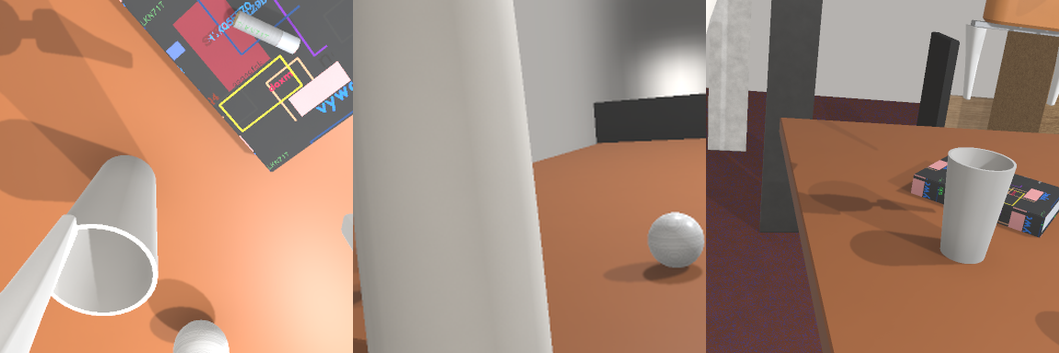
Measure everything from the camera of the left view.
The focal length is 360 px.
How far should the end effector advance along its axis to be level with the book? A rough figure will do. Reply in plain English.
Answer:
0.13 m along the approach axis.
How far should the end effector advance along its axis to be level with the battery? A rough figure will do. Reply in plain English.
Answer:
0.12 m along the approach axis.
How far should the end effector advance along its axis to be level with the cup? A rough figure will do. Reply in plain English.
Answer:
0.09 m along the approach axis.
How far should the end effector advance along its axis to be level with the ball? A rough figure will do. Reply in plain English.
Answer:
0.12 m along the approach axis.
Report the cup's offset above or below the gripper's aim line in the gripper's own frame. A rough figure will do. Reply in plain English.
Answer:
0.10 m down in the tool frame.
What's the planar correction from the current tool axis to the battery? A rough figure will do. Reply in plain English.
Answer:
Correction is 0.04 m to the right and 0.06 m up.
